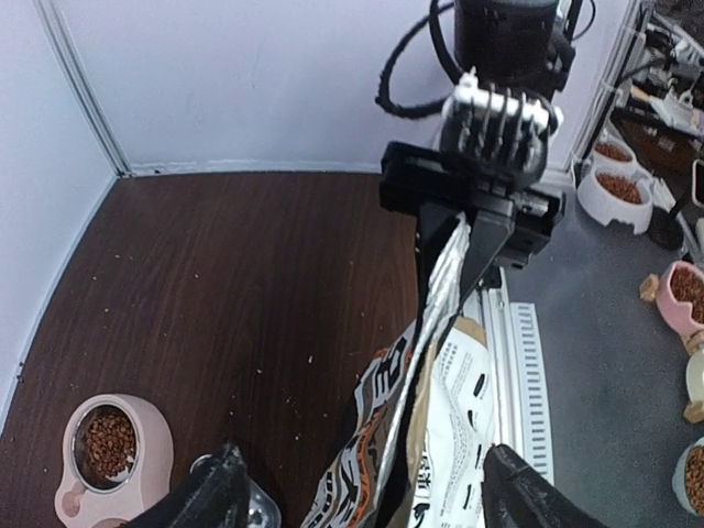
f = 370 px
What's the distance from my viewpoint to the point at (277,449)?
[A] 73.0 cm
[B] 40.2 cm
[B] 40.2 cm
What's the distance from my viewpoint to the point at (496,26)?
[A] 50.2 cm
[B] 14.8 cm
[C] 27.3 cm
[B] 14.8 cm
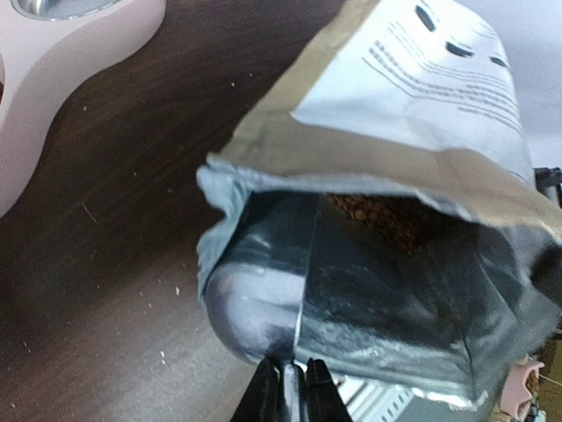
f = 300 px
What's the distance from my viewpoint to the point at (127,311)?
[A] 18.7 cm
[B] 8.2 cm
[C] 12.3 cm
[A] 18.7 cm
What's the distance from my viewpoint to the point at (61,156)?
[A] 17.4 cm
[B] 9.0 cm
[A] 17.4 cm
